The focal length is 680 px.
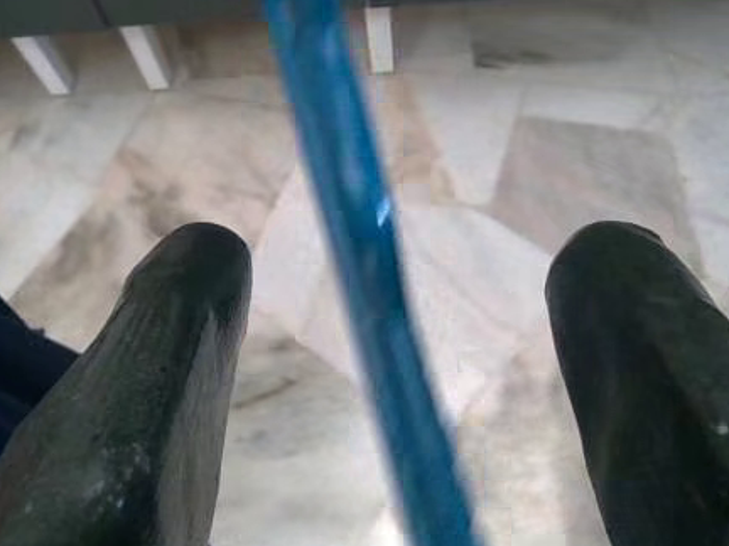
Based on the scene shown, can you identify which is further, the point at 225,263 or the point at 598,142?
the point at 598,142

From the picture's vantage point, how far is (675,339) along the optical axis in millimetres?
70

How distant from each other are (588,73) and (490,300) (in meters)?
0.355

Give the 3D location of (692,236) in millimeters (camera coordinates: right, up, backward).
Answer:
(379, 42, -783)

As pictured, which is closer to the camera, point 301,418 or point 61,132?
point 301,418

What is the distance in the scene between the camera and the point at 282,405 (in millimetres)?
746

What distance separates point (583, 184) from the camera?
2.708ft

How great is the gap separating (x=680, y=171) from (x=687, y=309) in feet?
2.735

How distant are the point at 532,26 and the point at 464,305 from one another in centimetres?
43.1

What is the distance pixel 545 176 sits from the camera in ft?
2.740

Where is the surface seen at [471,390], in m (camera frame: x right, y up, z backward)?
(0.114, -0.124, -0.729)

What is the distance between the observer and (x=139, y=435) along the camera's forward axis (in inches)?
2.32

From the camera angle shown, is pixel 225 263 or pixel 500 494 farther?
pixel 500 494

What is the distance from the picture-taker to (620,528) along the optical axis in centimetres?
8.2

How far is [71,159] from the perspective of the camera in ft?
3.046

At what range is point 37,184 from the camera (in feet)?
3.007

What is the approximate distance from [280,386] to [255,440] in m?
0.064
